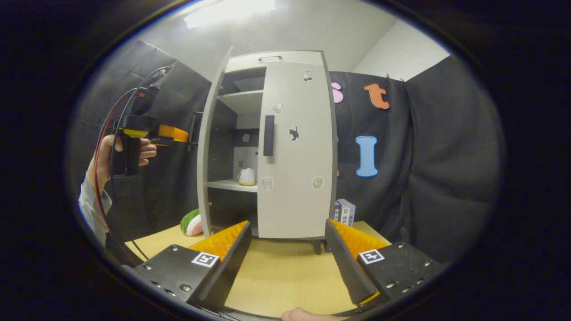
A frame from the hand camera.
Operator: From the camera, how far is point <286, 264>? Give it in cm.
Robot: 39.6
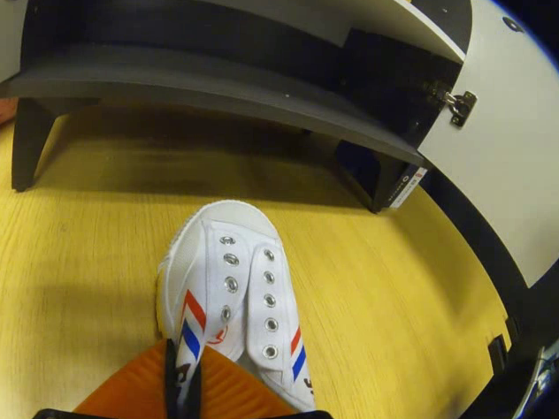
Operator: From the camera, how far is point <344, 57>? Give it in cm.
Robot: 45.5
